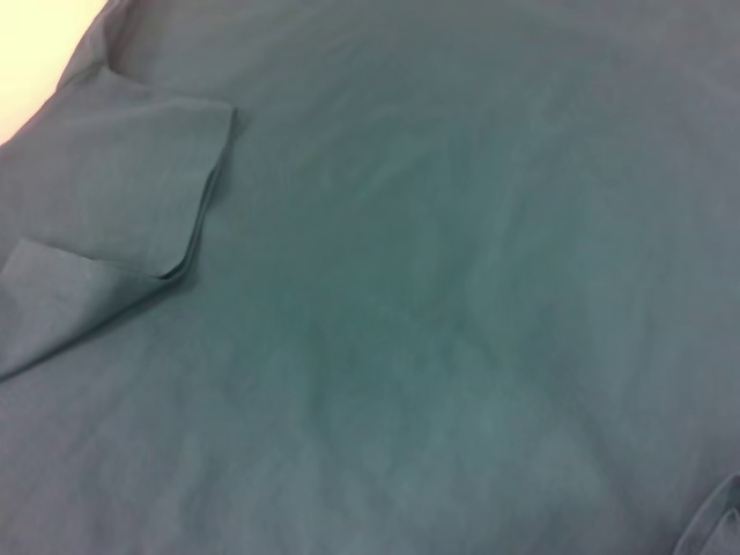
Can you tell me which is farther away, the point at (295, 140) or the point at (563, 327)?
point at (295, 140)
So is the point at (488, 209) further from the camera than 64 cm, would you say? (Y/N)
N.
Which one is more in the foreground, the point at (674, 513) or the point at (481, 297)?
point at (674, 513)
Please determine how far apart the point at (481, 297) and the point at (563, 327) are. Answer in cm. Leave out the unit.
3.7
